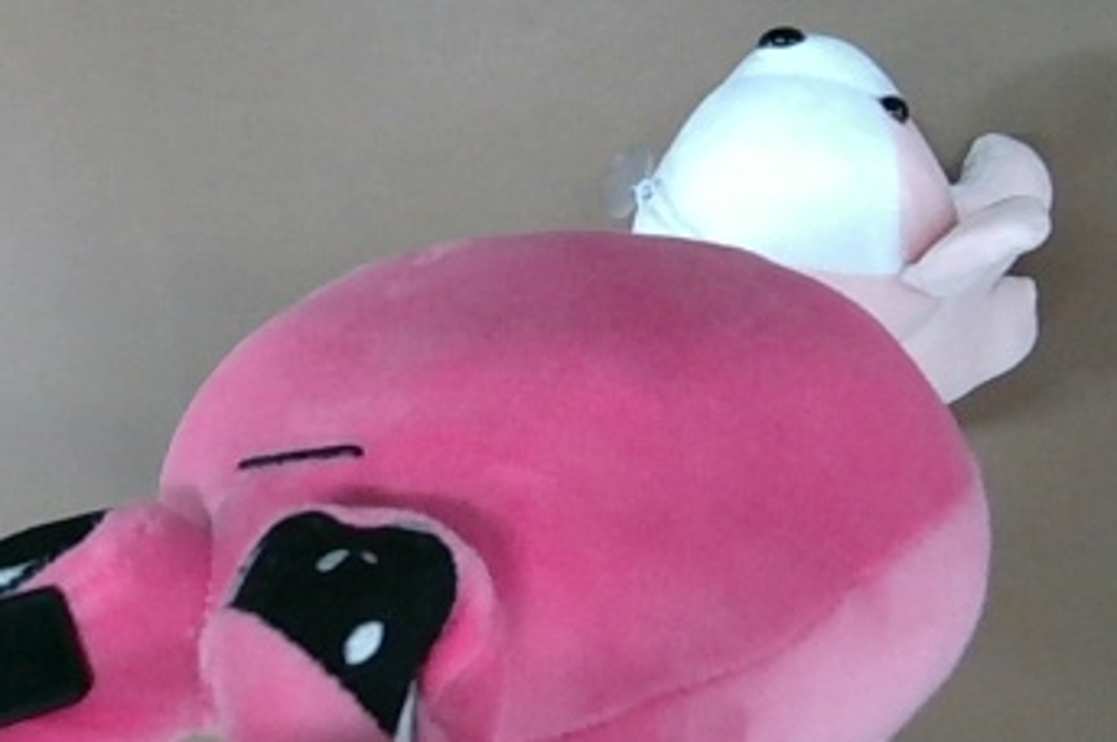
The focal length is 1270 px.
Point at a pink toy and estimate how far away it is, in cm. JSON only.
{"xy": [597, 515], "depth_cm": 22.0}
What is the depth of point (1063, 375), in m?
0.50
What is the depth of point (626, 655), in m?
0.21
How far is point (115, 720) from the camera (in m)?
0.26
